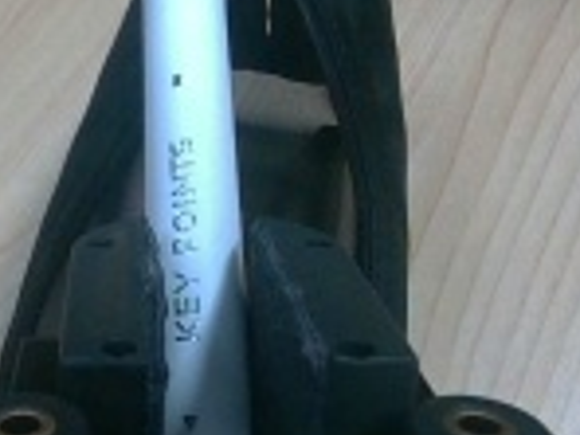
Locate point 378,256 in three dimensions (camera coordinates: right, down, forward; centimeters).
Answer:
(1.6, 0.8, 17.2)

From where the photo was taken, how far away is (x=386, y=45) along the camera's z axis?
7.79 inches

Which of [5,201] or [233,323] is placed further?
[5,201]

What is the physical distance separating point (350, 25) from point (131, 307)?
126 mm

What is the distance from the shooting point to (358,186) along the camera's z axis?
0.17 meters

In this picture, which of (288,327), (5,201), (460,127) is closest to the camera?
(288,327)

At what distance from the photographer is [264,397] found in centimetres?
9.3

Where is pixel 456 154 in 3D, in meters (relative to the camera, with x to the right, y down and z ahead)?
(0.047, -0.018, 0.263)

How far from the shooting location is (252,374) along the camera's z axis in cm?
9.8

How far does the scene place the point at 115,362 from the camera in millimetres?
75

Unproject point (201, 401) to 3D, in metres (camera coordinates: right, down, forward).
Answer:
(-0.010, 0.021, 0.094)

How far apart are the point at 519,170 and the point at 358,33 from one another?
0.09 meters

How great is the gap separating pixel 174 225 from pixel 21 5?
21.4cm

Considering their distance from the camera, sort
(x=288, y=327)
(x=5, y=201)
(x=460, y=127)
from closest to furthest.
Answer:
(x=288, y=327), (x=5, y=201), (x=460, y=127)

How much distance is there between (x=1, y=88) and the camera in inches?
10.64

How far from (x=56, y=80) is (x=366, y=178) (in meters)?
0.14

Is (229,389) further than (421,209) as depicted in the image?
No

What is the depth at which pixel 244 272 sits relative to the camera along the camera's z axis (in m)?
0.10

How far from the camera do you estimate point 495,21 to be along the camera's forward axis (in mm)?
293

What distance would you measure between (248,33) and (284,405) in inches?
5.87

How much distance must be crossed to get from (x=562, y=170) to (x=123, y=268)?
195mm

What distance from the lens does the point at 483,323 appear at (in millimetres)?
234
